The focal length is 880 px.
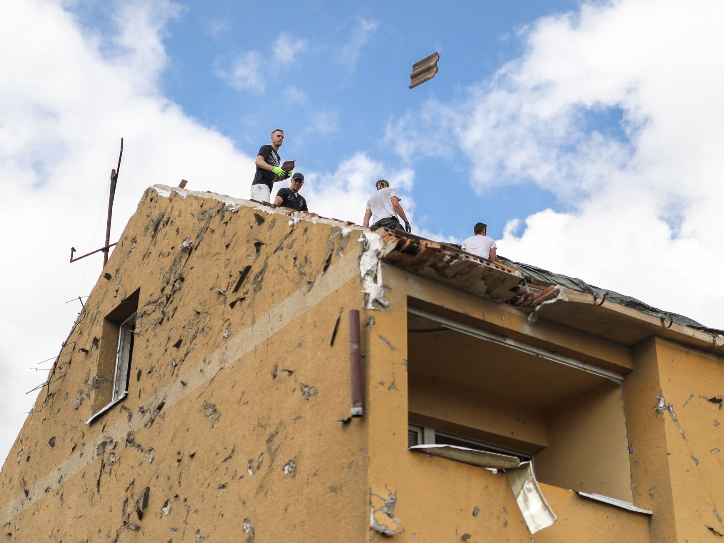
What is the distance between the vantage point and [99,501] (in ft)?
32.3

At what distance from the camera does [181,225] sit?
34.7ft

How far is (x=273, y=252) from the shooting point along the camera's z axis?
333 inches

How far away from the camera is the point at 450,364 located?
858cm

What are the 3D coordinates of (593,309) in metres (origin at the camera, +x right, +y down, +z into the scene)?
(2.10, 0.35, 7.95)

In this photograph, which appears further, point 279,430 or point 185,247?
point 185,247

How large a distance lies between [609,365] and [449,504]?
278cm

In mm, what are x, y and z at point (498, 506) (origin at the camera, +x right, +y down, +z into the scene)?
(1070, 1835, 6853)

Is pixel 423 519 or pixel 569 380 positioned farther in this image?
pixel 569 380

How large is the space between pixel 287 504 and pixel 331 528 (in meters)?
0.64

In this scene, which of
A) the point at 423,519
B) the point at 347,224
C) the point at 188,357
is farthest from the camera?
the point at 188,357

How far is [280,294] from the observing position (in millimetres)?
8098

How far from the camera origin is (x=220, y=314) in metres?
9.00

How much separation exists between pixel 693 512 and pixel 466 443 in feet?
7.89

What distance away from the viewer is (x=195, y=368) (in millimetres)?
9057

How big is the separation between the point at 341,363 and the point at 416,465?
0.99 m

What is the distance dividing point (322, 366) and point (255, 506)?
133 centimetres

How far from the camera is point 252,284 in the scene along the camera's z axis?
28.4ft

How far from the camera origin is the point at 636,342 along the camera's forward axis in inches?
339

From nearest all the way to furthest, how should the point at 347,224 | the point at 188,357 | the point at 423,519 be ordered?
the point at 423,519 < the point at 347,224 < the point at 188,357

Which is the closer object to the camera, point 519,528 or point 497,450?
point 519,528

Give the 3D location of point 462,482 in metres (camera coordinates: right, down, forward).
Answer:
(0.77, 1.62, 6.73)

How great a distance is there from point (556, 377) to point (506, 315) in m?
1.31
